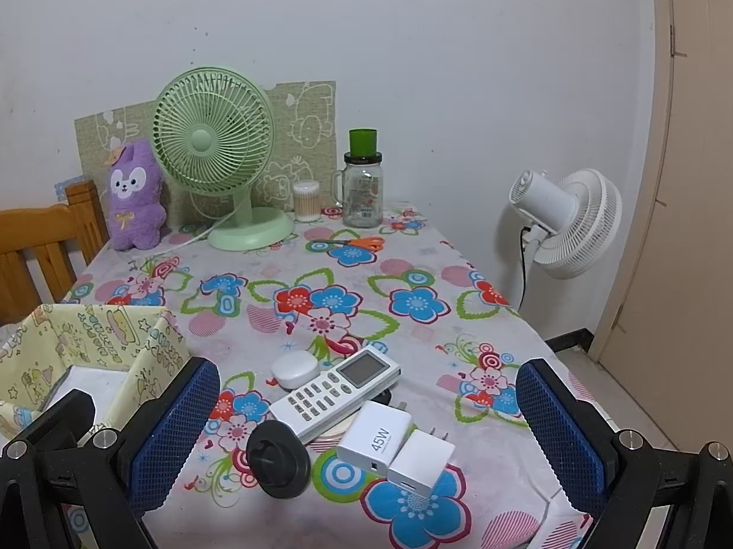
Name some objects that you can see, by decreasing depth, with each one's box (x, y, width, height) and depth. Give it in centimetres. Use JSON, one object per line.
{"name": "white electric fan", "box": [509, 169, 113, 125], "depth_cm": 74.6}
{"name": "glass jar", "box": [333, 152, 50, 77], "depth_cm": 67.1}
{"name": "purple plush toy", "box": [108, 139, 58, 111], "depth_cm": 60.6}
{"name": "green electric fan", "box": [150, 68, 143, 182], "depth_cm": 48.3}
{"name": "white remote control", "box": [271, 346, 130, 98], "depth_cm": 28.9}
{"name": "white power adapter", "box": [336, 401, 76, 75], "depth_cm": 27.4}
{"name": "black round plastic object", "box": [246, 420, 65, 79], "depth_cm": 25.3}
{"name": "white power adapter", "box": [387, 429, 68, 69], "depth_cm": 24.4}

